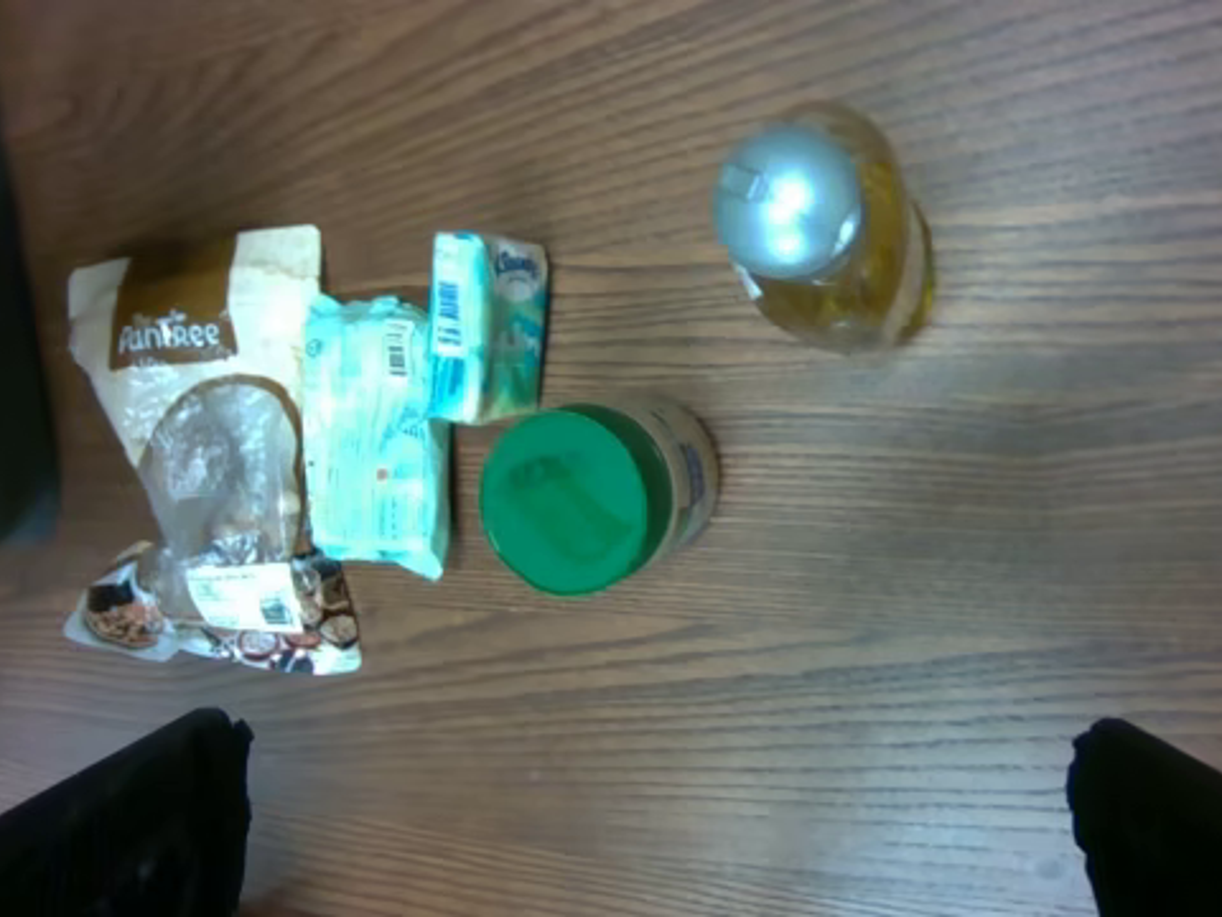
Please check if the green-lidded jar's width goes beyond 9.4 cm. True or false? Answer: False.
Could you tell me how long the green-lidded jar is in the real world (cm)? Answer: 9.5
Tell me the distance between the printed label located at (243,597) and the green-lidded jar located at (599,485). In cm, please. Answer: 23.7
